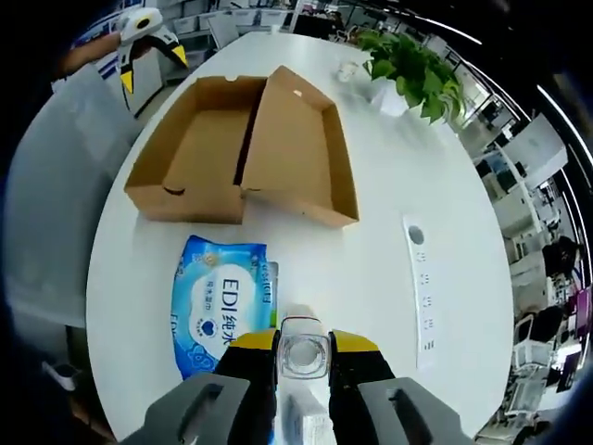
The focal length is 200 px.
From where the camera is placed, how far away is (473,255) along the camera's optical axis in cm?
37.5

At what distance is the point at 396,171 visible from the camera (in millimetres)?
389

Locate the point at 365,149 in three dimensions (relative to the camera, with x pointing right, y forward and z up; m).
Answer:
(0.136, 0.389, 0.198)

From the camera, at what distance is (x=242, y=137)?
0.318 m

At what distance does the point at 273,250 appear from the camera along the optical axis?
26.1cm

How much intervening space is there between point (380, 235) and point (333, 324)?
166mm

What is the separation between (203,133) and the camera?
0.997 ft

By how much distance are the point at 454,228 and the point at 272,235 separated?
1.418 feet

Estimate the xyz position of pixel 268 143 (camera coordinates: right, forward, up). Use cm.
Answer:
(-4.7, 23.0, 12.4)

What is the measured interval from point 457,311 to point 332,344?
388mm

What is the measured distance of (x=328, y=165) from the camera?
32.3cm

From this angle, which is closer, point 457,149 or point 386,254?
point 386,254

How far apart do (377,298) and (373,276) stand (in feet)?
0.109

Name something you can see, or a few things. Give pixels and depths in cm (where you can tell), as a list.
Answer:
- plant (408, 69)
- wipes pack (218, 306): 18.8 cm
- open box (241, 148): 30.8 cm

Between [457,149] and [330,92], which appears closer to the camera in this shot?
[330,92]

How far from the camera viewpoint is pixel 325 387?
208 millimetres

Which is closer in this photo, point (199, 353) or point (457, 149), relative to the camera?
point (199, 353)

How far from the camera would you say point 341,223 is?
10.55 inches
